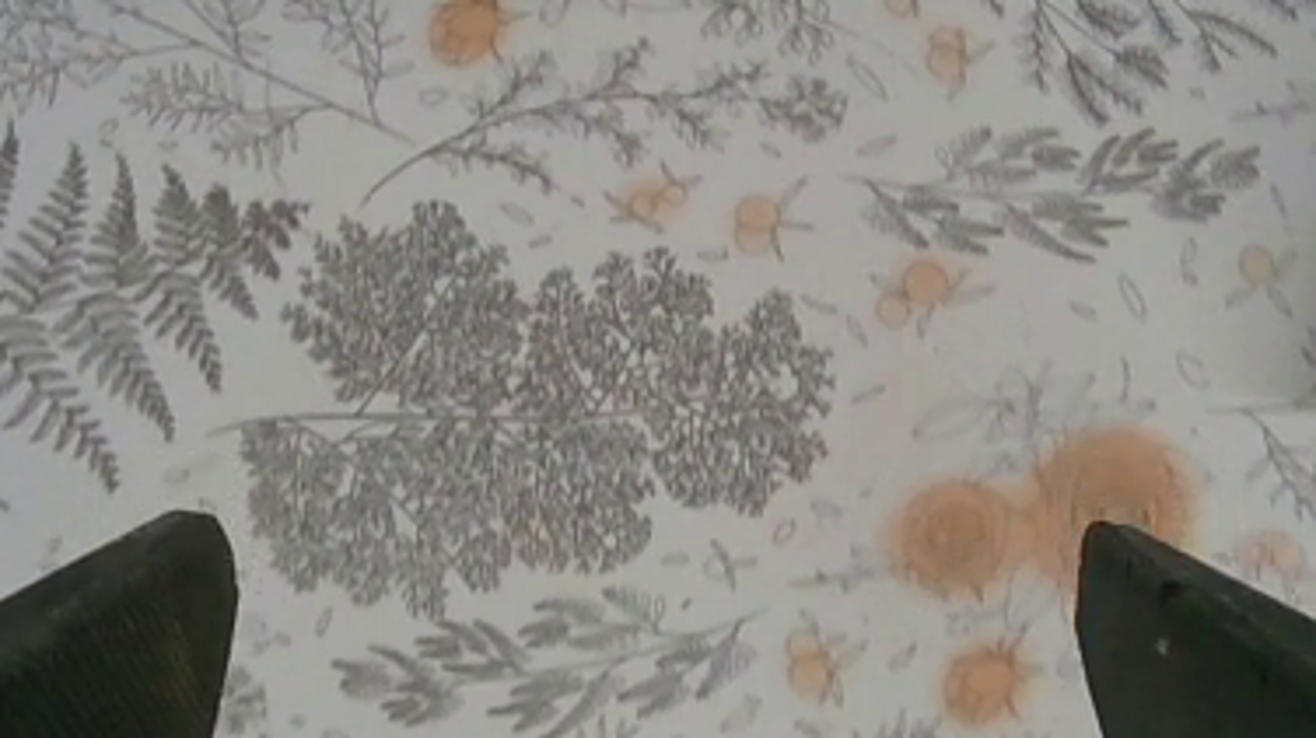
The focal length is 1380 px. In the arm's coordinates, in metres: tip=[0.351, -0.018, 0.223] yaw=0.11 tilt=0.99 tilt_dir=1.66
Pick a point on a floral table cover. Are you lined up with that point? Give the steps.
Floral table cover: at (656, 92)
Going straight down, the gripper lands at: (641, 541)
Error right in the picture ≈ 0.005 m
Error up in the picture ≈ 0.119 m
Picture right, in the arm's axes = (cos(yaw), sin(yaw)) = (cos(0.11), sin(0.11)) = (0.994, 0.110)
Picture up, in the arm's axes = (-sin(yaw), cos(yaw)) = (-0.110, 0.994)
Move = error right × picture right + error up × picture up = 0.005 × (0.994, 0.110) + 0.119 × (-0.110, 0.994) = (-0.008, 0.119) m
New position = tip + move = (0.351, -0.018) + (-0.008, 0.119) = (0.343, 0.101) m
Distance to move = √((-0.008)² + 0.119²) = 0.119 m
Lined up (within 0.02 m)? 0.119 ≥ 0.02, so no
